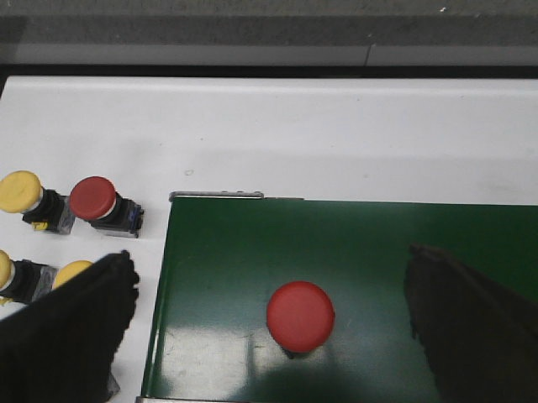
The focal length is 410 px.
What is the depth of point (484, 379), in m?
0.080
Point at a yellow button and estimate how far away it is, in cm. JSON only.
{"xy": [21, 185], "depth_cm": 34.5}
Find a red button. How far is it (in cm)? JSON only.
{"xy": [299, 306], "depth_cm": 25.6}
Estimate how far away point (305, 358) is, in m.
0.288
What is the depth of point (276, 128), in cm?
43.9
